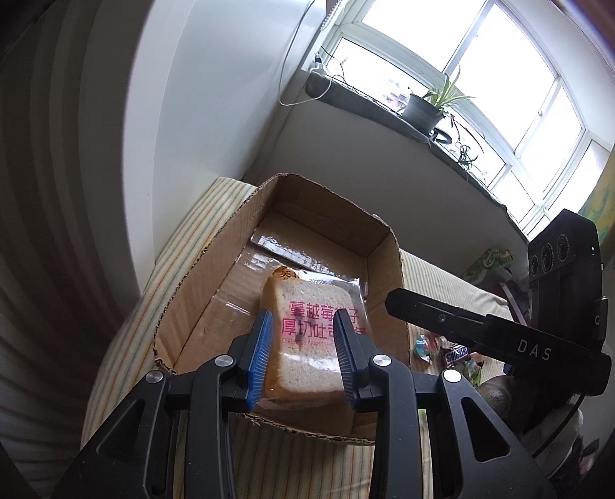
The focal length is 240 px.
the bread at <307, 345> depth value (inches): 6
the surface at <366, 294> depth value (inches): 11
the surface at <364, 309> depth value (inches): 8
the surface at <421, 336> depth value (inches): 10
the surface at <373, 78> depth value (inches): 42
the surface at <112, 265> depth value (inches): 5
